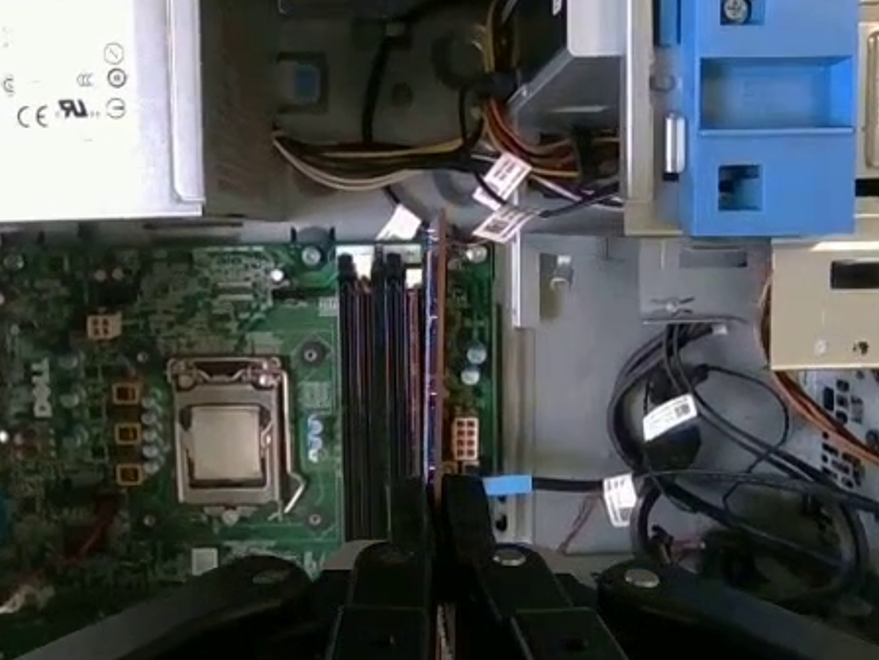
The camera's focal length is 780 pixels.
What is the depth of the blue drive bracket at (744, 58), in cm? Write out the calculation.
True size ~ 4.2 cm
Opposite edges: (672, 58), (858, 58)
Apparent size = 858 - 672 = 186 px
Distance = focal length * true size / apparent size = 780 * 4.2 / 186 = 17.6 cm
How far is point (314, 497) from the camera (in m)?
0.351
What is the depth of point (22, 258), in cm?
34.3
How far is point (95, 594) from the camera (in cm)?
35.5
